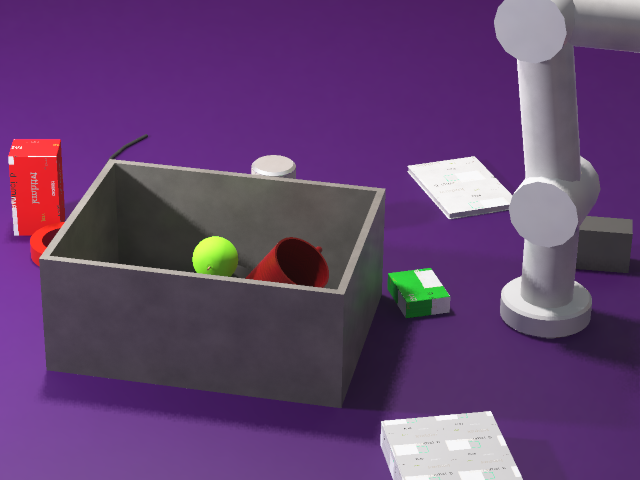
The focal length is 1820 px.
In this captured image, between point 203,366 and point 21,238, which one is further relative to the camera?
point 21,238

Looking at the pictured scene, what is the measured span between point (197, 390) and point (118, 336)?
0.125 m

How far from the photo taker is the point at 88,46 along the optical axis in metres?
3.405

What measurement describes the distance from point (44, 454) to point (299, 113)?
1.067 metres

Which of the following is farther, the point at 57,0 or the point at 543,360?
the point at 57,0

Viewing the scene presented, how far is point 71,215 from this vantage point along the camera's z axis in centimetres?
244.9

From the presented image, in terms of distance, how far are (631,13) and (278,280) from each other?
1.894ft

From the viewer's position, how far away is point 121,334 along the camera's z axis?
2.373 m

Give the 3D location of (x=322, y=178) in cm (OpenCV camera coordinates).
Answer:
(0.4, -9.9, 293.7)

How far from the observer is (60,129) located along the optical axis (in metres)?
3.084

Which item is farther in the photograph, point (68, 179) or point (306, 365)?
point (68, 179)

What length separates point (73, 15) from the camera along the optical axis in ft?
11.617

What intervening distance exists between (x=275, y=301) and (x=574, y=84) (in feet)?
1.611

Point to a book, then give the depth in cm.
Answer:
(461, 187), 289.3 cm

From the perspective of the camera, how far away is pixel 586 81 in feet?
10.816

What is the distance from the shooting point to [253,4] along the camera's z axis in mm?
3607

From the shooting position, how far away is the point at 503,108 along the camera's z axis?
3.187 meters

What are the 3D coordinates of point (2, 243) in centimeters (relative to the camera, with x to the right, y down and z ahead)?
(-47.6, 0.5, 273.0)
